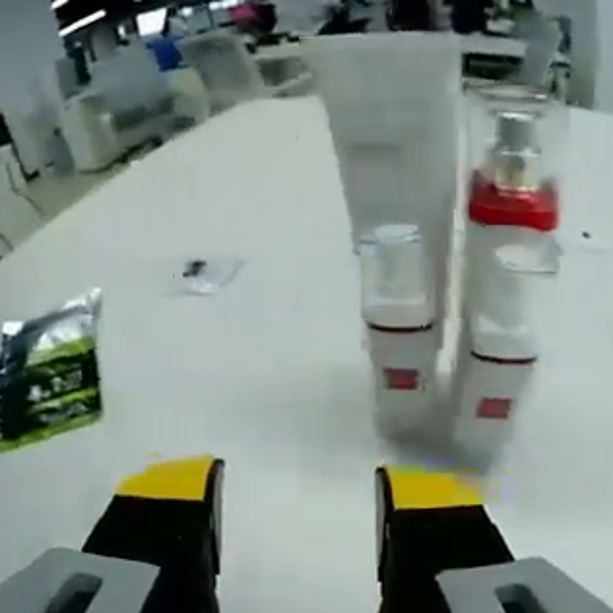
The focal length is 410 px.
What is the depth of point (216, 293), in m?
0.335
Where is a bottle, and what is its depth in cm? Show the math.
Position in the image: (398, 290)
Edges: (366, 332), (440, 327)
Apparent size = sqrt((440 - 366)^2 + (332 - 327)^2) = 74 px
Real size: about 3.0 cm
Depth = focal length * real size / apparent size = 410 * 3.0 / 74 = 16.6 cm
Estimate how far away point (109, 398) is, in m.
0.256
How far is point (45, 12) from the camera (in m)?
3.273
